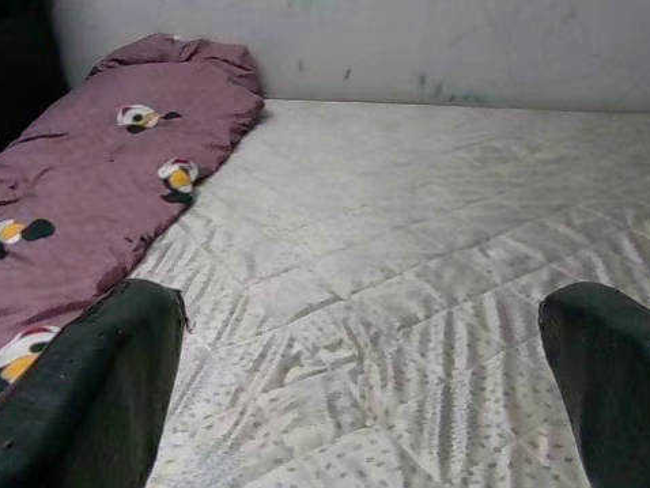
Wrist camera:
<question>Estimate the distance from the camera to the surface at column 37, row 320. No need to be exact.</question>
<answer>0.69 metres.</answer>
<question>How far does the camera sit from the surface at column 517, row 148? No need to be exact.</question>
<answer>1.12 metres.</answer>
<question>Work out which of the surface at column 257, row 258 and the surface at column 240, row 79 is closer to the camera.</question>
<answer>The surface at column 257, row 258.</answer>
